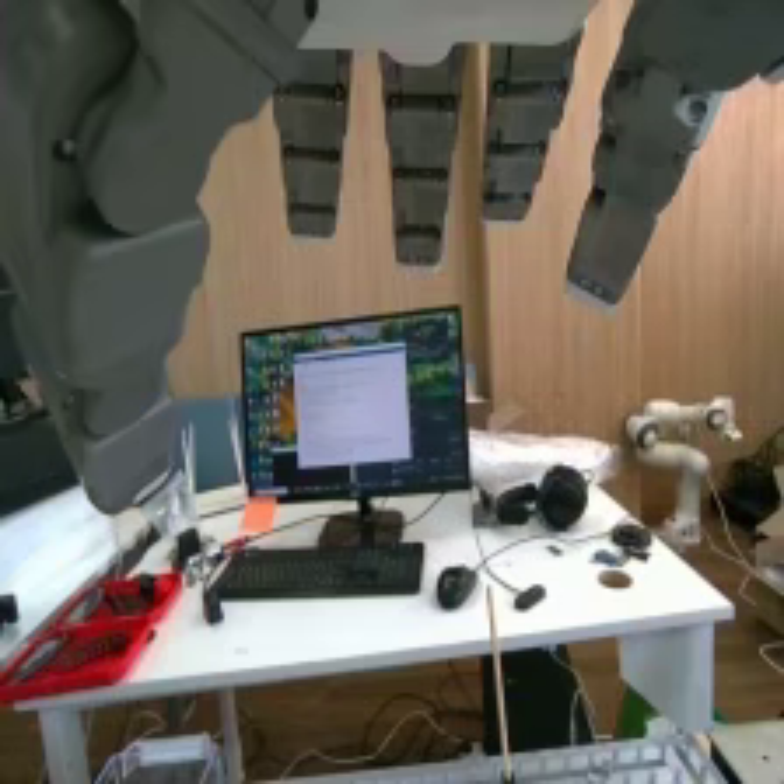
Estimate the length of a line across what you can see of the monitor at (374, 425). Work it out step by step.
Actual span ~ 52.4 cm
Edges: (247, 434), (464, 420)
Span in pixels = sqrt((464 - 247)**2 + (434 - 420)**2) = 217 px
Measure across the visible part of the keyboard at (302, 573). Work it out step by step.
Actual span ~ 43.6 cm
Edges: (218, 577), (421, 568)
Span in pixels = sqrt((421 - 218)**2 + (577 - 568)**2) = 203 px
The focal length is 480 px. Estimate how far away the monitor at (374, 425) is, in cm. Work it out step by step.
Distance = focal length * actual span / span in pixels = 480 * 52.4 / 217 = 115.9 cm
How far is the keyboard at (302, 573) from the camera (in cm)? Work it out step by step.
Distance = focal length * actual span / span in pixels = 480 * 43.6 / 203 = 103.1 cm
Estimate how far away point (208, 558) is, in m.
1.120
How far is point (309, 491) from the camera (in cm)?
115.3
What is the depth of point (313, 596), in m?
0.945
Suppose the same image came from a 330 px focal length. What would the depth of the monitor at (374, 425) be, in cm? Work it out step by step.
Distance = focal length * actual span / span in pixels = 330 * 52.4 / 217 = 79.7 cm
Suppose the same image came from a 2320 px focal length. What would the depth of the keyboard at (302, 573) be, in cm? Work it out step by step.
Distance = focal length * actual span / span in pixels = 2320 * 43.6 / 203 = 498.3 cm
